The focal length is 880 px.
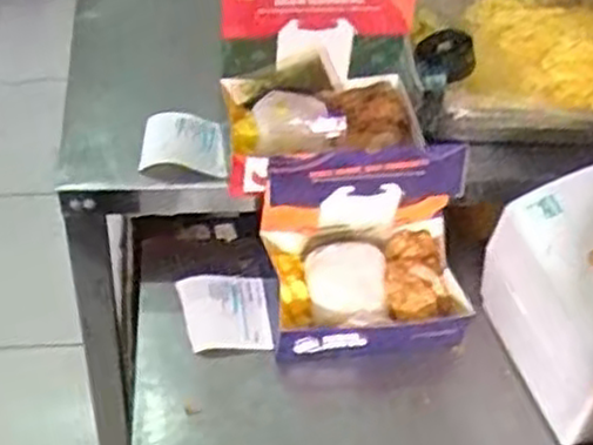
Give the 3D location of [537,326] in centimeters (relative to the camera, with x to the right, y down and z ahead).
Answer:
(20.2, 8.7, 76.4)

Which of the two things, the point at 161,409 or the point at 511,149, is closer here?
the point at 161,409

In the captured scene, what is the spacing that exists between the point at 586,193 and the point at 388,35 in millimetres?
221

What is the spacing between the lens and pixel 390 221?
2.699 feet

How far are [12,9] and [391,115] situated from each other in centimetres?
163.9

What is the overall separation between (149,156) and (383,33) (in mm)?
246

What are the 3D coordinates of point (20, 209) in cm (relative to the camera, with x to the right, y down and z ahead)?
(-59.5, -2.7, 186.0)

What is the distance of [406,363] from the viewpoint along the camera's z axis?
2.686 ft

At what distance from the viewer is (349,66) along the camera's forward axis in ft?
2.71

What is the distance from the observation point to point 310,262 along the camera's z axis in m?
0.83

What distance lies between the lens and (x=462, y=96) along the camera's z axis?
2.740 ft

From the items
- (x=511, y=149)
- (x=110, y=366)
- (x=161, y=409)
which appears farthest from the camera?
(x=110, y=366)

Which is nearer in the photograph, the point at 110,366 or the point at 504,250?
the point at 504,250

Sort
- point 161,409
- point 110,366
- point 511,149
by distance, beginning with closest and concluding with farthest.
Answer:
1. point 161,409
2. point 511,149
3. point 110,366

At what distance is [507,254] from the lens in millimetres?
769

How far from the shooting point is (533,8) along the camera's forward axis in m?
0.91

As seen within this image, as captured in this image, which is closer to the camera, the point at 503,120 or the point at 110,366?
the point at 503,120

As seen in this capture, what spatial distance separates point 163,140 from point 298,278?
183mm

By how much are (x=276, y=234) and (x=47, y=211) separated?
1148 millimetres

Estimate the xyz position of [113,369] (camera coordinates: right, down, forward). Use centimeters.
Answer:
(-22.8, 18.2, 109.2)

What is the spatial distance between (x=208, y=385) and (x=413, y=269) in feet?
0.71

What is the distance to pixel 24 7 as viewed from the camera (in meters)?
2.17

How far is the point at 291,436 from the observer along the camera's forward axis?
76.1cm
